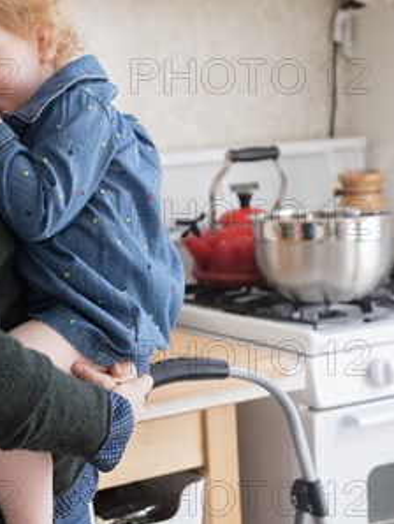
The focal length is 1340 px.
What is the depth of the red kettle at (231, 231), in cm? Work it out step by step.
Opposite edges: (253, 146), (216, 288)
Physical size: about 30.7 cm
Size in the image = sqrt((253 - 216)^2 + (288 - 146)^2) = 147 px
Distance from the camera = focal length * physical size / size in the image = 1340 * 30.7 / 147 = 279.9 cm
